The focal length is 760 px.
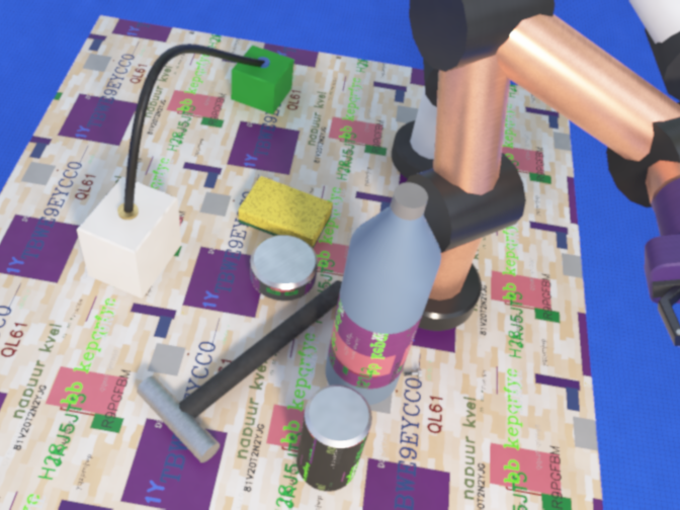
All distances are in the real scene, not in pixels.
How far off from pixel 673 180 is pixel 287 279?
17.44 inches

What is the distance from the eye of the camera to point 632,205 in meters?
2.067

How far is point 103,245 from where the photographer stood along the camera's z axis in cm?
87.2

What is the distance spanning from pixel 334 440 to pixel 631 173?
1.300 ft

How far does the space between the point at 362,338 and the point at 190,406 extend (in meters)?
0.210

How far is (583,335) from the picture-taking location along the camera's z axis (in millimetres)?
974

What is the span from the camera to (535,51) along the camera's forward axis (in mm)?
697

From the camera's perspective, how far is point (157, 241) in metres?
0.907

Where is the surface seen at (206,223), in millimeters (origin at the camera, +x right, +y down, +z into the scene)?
(-179, -43, 1016)

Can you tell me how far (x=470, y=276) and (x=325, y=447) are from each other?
0.341 metres

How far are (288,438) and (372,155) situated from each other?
0.469 metres

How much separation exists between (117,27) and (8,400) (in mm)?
684

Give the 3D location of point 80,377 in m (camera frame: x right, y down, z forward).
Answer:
(-0.296, 0.140, 0.856)

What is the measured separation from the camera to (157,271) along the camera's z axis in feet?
3.094

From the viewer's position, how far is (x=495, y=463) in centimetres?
85.2

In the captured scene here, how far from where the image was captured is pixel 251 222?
1.011 meters

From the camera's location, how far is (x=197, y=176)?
3.498 feet

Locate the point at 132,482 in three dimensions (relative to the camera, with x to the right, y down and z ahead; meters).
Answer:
(-0.218, 0.238, 0.790)
